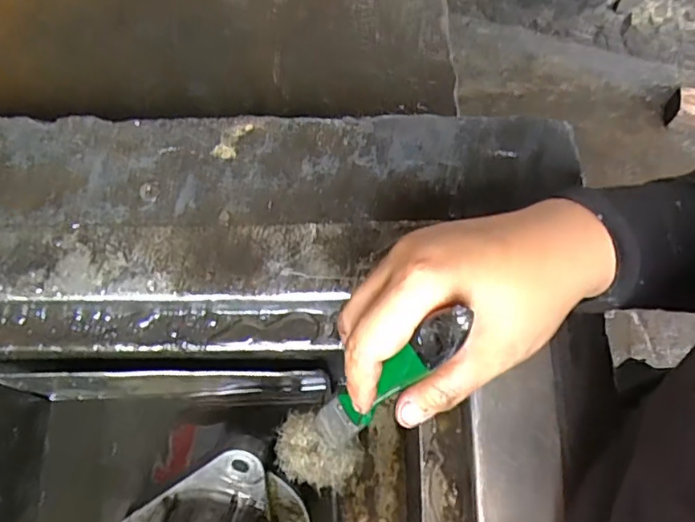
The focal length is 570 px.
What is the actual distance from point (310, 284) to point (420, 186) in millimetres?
96

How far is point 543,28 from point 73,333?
134.7cm

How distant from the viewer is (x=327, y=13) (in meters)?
0.557

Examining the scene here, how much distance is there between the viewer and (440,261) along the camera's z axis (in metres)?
0.245

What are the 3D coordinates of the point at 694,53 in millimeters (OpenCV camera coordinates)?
(815, -487, 1347)

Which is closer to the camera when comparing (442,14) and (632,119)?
(442,14)

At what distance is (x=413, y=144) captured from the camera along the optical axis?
1.240 ft

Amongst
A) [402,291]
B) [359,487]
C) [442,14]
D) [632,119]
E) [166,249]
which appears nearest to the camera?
[402,291]

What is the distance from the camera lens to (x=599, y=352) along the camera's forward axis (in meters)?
0.340

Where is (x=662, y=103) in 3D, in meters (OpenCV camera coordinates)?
(0.782, -0.391, 1.424)

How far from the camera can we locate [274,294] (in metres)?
0.357

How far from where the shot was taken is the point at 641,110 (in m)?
1.395

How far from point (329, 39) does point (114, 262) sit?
317mm

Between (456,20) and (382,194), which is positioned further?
(456,20)

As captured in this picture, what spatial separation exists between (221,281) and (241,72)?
0.270m

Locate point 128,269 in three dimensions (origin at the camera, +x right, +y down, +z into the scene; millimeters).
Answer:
(-140, 5, 365)

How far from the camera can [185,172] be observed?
15.10 inches

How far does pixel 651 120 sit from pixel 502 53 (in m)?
0.394

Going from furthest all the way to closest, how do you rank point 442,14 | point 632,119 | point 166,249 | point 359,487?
point 632,119
point 442,14
point 359,487
point 166,249

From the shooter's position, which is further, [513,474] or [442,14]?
[442,14]

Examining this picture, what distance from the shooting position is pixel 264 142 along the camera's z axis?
0.386m

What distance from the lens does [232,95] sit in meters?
0.550

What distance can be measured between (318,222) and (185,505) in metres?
0.232
